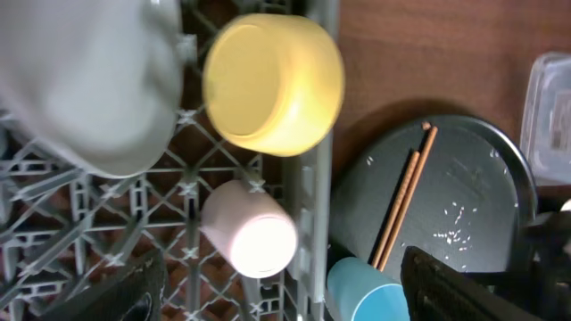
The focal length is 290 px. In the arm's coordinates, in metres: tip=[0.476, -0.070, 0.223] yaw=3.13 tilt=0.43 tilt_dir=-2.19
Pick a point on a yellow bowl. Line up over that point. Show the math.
Yellow bowl: pixel (274, 80)
Spot straight below the gripper: (232, 171)
Offset right in the image ≈ 0.021 m
Offset up in the image ≈ 0.077 m
Image right, in the arm's axes = (cos(yaw), sin(yaw)) = (cos(3.13), sin(3.13)) = (-1.000, 0.012)
Image up, in the arm's axes = (-sin(yaw), cos(yaw)) = (-0.012, -1.000)
Move = offset right × image right + offset up × image up = 0.021 × (-1.000, 0.012) + 0.077 × (-0.012, -1.000) = (-0.022, -0.077) m
Goal = tip + move = (0.476, -0.070) + (-0.022, -0.077) = (0.454, -0.147) m
Distance to move = √((-0.022)² + (-0.077)²) = 0.080 m
Lined up before the move (within 0.02 m)? 0.080 ≥ 0.02, so no
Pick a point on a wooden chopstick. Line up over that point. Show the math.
Wooden chopstick: pixel (433, 132)
Spot straight below the gripper: (232, 171)
Offset right in the image ≈ 0.257 m
Offset up in the image ≈ 0.043 m
Image right, in the arm's axes = (cos(yaw), sin(yaw)) = (cos(3.13), sin(3.13)) = (-1.000, 0.012)
Image up, in the arm's axes = (-sin(yaw), cos(yaw)) = (-0.012, -1.000)
Move = offset right × image right + offset up × image up = 0.257 × (-1.000, 0.012) + 0.043 × (-0.012, -1.000) = (-0.258, -0.040) m
Goal = tip + move = (0.476, -0.070) + (-0.258, -0.040) = (0.218, -0.110) m
Distance to move = √((-0.258)² + (-0.040)²) = 0.261 m
Lined up before the move (within 0.02 m)? 0.261 ≥ 0.02, so no
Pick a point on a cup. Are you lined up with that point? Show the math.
Cup: pixel (248, 226)
Spot straight below the gripper: (232, 171)
Offset right in the image ≈ 0.005 m
Offset up in the image ≈ -0.029 m
Image right, in the arm's axes = (cos(yaw), sin(yaw)) = (cos(3.13), sin(3.13)) = (-1.000, 0.012)
Image up, in the arm's axes = (-sin(yaw), cos(yaw)) = (-0.012, -1.000)
Move = offset right × image right + offset up × image up = 0.005 × (-1.000, 0.012) + (-0.029) × (-0.012, -1.000) = (-0.005, 0.029) m
Goal = tip + move = (0.476, -0.070) + (-0.005, 0.029) = (0.471, -0.041) m
Distance to move = √((-0.005)² + 0.029²) = 0.029 m
Lined up (within 0.02 m)? 0.029 ≥ 0.02, so no
